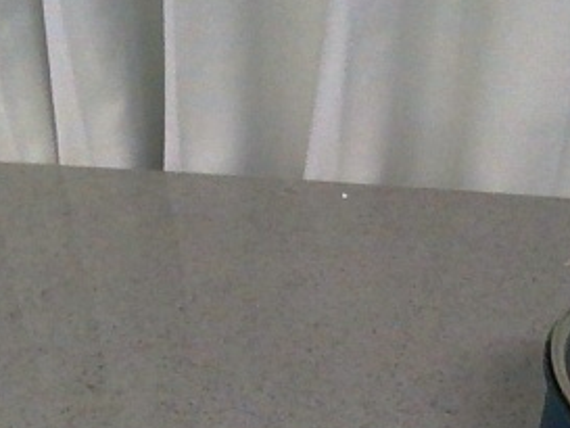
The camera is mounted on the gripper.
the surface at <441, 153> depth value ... 74.6 centimetres
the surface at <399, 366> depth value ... 50.8 centimetres
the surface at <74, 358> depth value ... 52.2 centimetres
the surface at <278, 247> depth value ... 65.2 centimetres
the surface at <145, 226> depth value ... 68.6 centimetres
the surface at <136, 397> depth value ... 48.3 centimetres
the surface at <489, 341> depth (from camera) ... 53.2 centimetres
